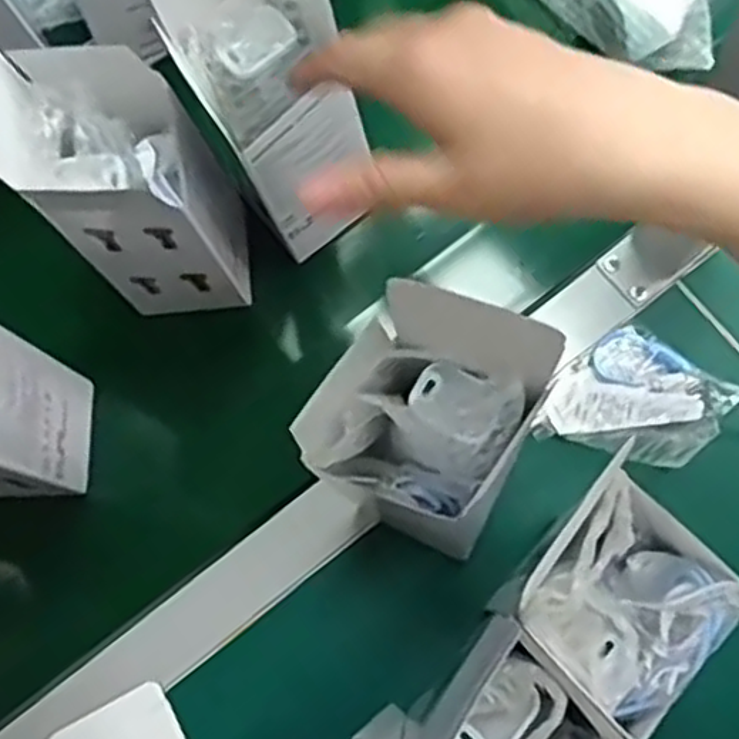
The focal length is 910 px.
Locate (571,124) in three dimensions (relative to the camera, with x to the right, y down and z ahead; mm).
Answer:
(56, -68, 249)

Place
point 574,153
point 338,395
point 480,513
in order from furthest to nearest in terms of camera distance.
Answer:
point 480,513, point 338,395, point 574,153

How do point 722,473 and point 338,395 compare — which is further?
point 722,473

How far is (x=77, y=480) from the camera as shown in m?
0.560

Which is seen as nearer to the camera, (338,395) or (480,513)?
(338,395)

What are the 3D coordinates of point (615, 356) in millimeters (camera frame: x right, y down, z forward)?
(153, -8, 557)

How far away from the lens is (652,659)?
0.364m

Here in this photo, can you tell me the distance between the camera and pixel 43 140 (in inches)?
17.20

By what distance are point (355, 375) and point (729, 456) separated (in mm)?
283

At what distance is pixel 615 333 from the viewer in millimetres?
561

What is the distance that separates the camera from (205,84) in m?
0.449

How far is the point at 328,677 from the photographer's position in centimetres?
53.3

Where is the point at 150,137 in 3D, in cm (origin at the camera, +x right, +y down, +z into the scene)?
(-11.2, -12.0, 47.4)

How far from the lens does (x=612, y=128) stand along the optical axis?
0.807 ft

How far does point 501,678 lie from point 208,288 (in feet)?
0.985

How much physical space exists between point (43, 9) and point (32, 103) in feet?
0.834

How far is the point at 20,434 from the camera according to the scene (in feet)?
1.594

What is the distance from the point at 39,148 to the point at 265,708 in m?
0.330

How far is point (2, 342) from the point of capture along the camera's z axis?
0.473 m

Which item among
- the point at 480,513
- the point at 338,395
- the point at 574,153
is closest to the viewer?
the point at 574,153

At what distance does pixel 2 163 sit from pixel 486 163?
0.247m

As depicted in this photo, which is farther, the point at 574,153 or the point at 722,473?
the point at 722,473

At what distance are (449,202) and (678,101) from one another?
0.235 ft
